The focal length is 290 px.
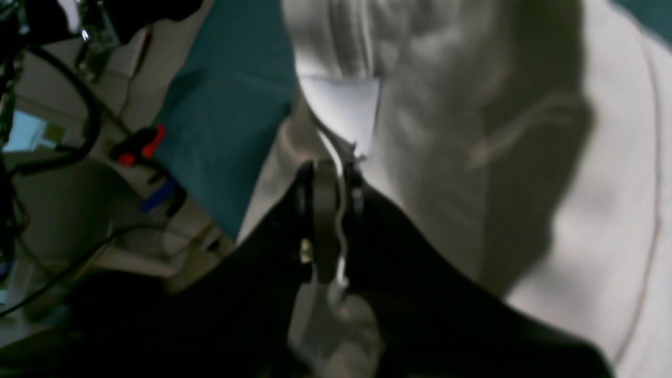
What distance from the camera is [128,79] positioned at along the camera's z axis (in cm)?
67.8

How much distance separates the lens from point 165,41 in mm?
599

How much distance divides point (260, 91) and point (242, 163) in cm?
8.3

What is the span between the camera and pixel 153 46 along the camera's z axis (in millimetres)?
635

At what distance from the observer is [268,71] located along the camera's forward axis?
1.066 feet

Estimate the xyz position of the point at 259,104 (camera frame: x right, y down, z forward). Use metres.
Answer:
(-0.087, -0.095, 0.320)

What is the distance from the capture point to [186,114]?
0.41 meters

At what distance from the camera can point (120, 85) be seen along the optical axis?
0.71 m

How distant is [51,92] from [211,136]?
48.74 inches

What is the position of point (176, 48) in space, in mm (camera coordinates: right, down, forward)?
(-313, -274, 556)

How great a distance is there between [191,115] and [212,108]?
0.05 meters

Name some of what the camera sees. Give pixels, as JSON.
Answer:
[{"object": "T-shirt", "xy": [472, 132]}]

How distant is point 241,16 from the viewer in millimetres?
402

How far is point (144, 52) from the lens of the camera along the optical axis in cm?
65.7
